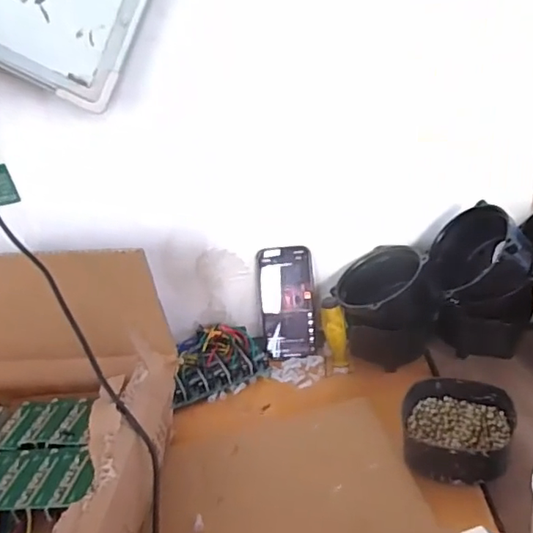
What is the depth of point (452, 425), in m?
0.582
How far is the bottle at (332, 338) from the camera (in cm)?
75.5
